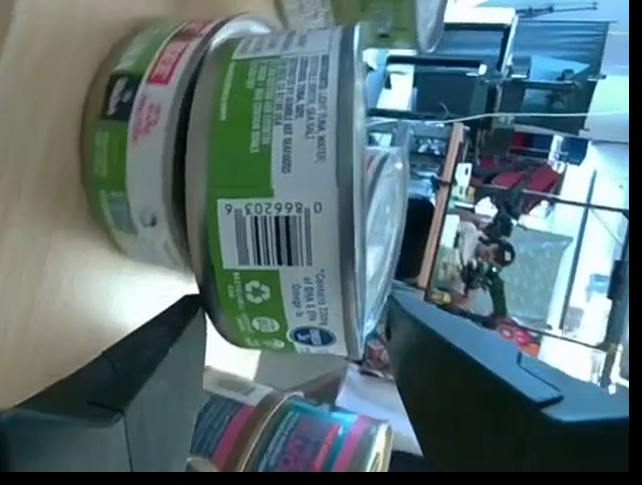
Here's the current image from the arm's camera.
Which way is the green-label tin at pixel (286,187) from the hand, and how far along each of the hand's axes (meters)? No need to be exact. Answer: Left 0.00 m; up 0.03 m; forward 0.00 m
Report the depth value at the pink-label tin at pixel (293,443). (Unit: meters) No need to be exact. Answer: Approx. 0.17 m
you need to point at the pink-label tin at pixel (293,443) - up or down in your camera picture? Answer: Down
